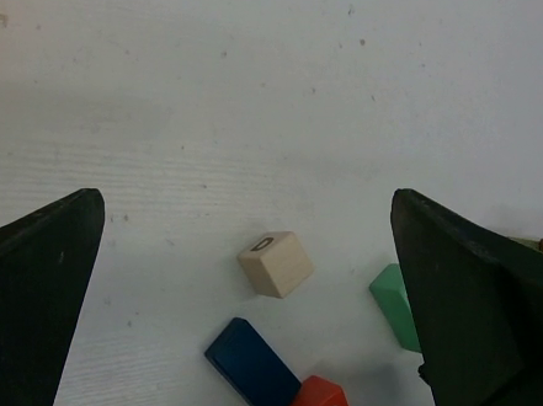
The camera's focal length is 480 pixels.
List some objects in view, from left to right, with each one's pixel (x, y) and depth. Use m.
1. wooden cube block: [276, 263], 0.288 m
2. green block: [388, 289], 0.343 m

